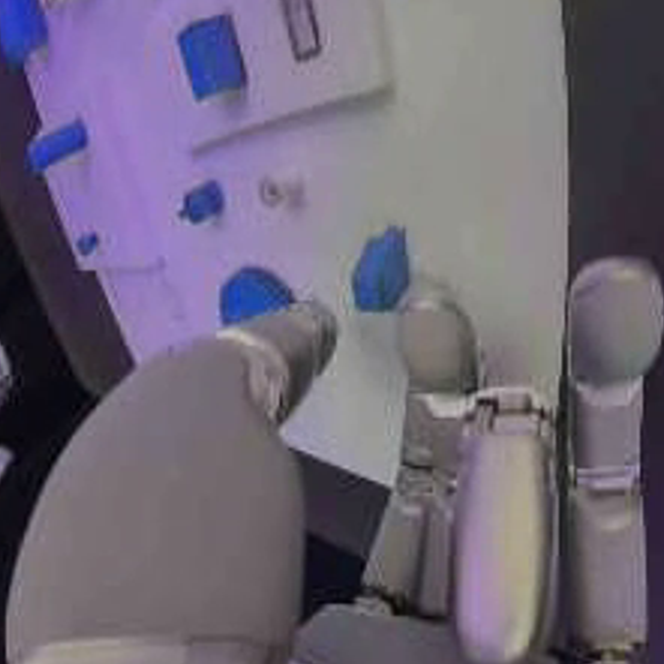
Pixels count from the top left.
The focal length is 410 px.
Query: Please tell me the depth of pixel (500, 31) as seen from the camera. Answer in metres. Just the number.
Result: 0.097
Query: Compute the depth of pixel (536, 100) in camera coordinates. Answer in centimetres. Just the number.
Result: 10.0
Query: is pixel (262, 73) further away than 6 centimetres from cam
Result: yes
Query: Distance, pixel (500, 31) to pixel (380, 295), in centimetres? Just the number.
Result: 7.7
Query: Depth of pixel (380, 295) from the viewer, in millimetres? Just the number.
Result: 139
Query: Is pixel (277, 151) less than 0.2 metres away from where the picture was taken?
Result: yes
